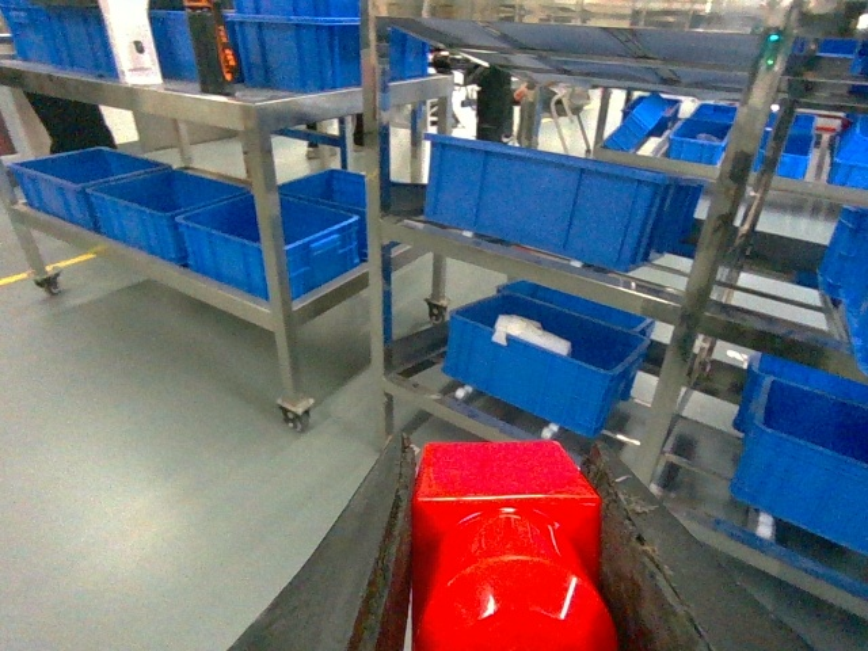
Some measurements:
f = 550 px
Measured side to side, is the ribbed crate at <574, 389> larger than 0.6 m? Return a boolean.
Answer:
false
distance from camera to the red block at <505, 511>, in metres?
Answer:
Maybe 0.084 m.
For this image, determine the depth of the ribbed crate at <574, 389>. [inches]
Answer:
Approximately 46.9 in.
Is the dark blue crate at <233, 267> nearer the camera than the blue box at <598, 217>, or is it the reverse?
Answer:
The blue box sits closer.
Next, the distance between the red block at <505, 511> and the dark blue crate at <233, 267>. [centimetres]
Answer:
It comes to 153.0 cm.
